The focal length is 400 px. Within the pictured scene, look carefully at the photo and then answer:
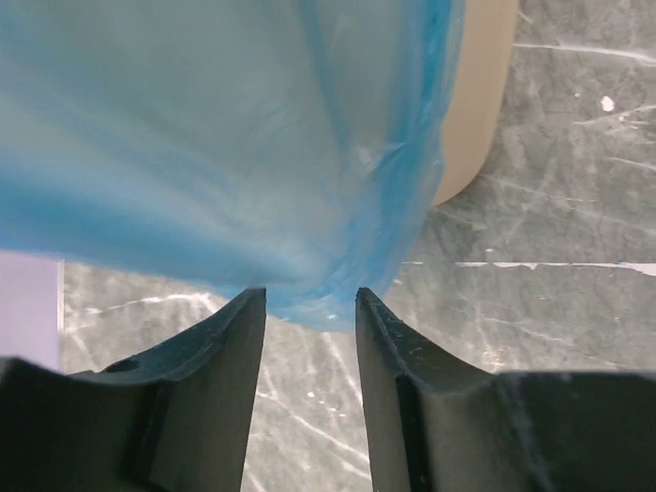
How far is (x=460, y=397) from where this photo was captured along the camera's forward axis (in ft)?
0.142

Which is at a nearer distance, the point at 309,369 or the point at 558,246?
the point at 558,246

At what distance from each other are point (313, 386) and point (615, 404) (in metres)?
0.289

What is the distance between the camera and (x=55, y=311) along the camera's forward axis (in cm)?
51.9

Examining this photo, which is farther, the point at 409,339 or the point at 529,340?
the point at 529,340

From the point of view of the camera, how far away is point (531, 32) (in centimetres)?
22.8

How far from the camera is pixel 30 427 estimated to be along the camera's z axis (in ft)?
0.123

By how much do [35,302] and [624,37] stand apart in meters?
0.649

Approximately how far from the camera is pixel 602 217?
0.209m

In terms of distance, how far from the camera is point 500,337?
0.235m

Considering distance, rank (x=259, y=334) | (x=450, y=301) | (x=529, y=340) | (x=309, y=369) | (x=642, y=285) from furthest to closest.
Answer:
(x=309, y=369)
(x=450, y=301)
(x=529, y=340)
(x=642, y=285)
(x=259, y=334)

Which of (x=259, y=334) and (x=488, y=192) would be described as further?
(x=488, y=192)

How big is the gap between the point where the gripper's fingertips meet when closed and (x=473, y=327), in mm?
137

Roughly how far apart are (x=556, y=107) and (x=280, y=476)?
1.065ft

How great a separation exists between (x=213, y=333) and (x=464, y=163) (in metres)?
0.195

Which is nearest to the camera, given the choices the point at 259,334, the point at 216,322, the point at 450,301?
the point at 216,322

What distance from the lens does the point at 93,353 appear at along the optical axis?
1.532 feet

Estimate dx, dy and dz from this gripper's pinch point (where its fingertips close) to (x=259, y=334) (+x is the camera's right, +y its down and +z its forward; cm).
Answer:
(-1.7, 1.2, -1.1)

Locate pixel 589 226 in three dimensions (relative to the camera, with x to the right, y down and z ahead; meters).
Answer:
(0.141, -0.012, 0.212)

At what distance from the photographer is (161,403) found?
58 millimetres

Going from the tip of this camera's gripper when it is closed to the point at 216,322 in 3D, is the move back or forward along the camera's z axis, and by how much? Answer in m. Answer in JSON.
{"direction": "back", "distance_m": 0.044}

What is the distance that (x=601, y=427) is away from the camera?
0.031 metres

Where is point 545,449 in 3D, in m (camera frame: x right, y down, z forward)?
(0.017, 0.015, 0.030)

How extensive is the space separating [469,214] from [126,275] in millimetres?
361

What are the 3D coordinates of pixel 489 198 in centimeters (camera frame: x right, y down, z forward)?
(9.7, -3.0, 23.9)

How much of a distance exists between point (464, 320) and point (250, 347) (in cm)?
16.5

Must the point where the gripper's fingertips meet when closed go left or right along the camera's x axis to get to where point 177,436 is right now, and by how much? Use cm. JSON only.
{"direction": "left", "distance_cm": 1.8}
